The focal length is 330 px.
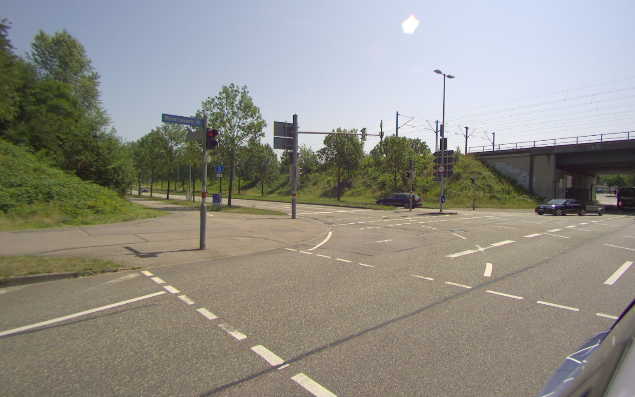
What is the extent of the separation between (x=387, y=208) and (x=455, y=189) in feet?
53.5

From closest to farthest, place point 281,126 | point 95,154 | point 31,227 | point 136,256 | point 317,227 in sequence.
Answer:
point 136,256 → point 31,227 → point 317,227 → point 281,126 → point 95,154

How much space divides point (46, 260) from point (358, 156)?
41872 millimetres

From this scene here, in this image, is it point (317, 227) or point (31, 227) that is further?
point (317, 227)

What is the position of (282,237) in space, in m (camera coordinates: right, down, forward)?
(-1.08, 1.45, 11.51)

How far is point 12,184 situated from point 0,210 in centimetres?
385

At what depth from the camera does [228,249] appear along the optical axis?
8.88 metres

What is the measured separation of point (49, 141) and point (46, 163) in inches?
243

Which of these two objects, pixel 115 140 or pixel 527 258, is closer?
pixel 527 258

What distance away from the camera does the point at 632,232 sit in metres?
13.6

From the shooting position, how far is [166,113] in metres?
8.23

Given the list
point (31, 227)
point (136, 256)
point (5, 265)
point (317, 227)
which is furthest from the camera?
point (317, 227)

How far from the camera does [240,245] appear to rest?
953 centimetres

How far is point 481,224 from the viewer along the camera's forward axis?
633 inches

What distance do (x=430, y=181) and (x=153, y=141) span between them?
37246mm

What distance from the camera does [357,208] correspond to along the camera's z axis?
1141 inches

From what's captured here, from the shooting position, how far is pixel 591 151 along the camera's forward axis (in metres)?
37.5

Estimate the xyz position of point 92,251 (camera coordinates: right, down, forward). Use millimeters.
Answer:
(-5228, 1302, 7770)

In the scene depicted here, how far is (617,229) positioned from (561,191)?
102ft

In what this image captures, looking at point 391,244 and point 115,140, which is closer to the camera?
point 391,244

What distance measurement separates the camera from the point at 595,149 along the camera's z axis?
3728 cm

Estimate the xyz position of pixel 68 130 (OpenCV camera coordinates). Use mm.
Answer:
(-21635, -5441, 28994)

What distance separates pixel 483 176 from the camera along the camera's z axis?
134ft
